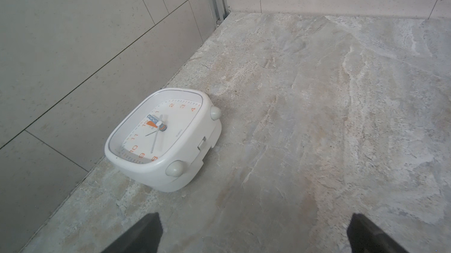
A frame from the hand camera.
How far across, left or right, is the white alarm clock at (160, 138) from the jaws?
0.08 m left.
